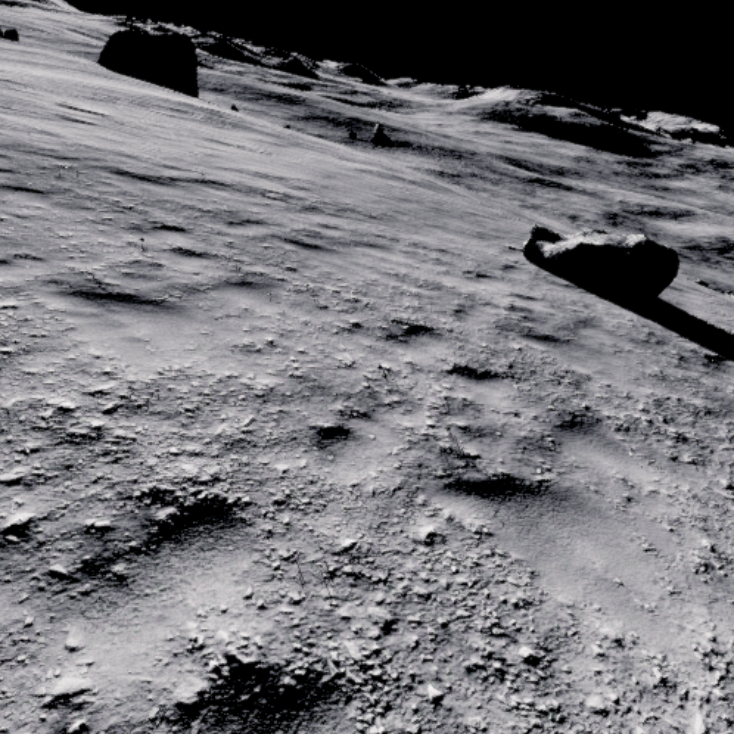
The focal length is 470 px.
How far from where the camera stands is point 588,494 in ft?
12.9

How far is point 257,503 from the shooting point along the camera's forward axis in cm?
282

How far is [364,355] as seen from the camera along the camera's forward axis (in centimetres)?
505

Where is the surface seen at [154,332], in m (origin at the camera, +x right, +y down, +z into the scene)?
(-2.00, -0.32, 4.31)

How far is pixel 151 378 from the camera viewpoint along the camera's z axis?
3.66m

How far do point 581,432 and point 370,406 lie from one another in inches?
88.5

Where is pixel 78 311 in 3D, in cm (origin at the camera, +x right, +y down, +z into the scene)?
(-272, -52, 429)

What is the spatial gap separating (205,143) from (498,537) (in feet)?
54.9

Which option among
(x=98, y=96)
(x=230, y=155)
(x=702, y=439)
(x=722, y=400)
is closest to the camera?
(x=702, y=439)

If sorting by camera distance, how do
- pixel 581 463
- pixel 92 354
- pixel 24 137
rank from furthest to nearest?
pixel 24 137
pixel 581 463
pixel 92 354

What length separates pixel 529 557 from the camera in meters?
3.08

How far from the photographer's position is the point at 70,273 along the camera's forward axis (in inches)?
195

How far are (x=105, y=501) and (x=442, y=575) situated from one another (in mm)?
1992

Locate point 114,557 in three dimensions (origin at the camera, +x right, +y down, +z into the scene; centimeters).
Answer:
(-128, 96, 222)

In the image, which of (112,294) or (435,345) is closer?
(112,294)

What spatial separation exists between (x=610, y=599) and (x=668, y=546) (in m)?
0.99

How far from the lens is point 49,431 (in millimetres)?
2850

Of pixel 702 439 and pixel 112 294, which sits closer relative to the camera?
pixel 112 294

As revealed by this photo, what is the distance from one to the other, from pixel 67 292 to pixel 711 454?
6.89 m

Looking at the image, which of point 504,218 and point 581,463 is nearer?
point 581,463

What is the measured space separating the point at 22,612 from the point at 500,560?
2601 mm

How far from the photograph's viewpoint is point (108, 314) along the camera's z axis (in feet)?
14.4

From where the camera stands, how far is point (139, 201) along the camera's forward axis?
7942mm
